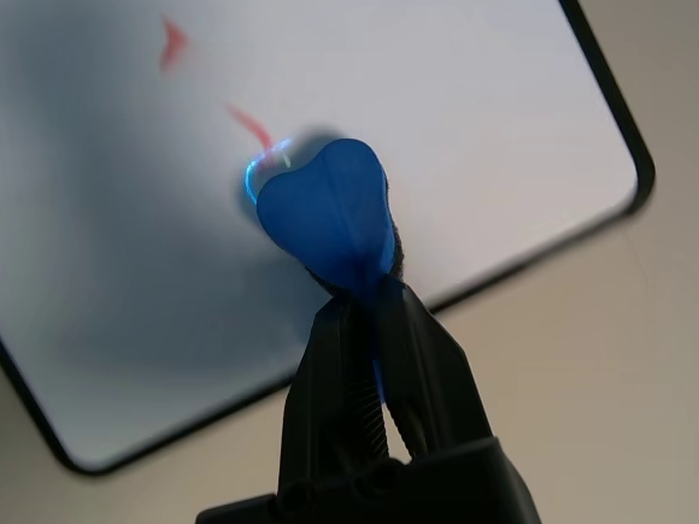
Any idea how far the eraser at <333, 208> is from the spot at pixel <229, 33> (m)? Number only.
0.088
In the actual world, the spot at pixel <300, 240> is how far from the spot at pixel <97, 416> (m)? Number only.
0.123
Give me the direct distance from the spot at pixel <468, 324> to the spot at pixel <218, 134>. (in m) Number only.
0.125
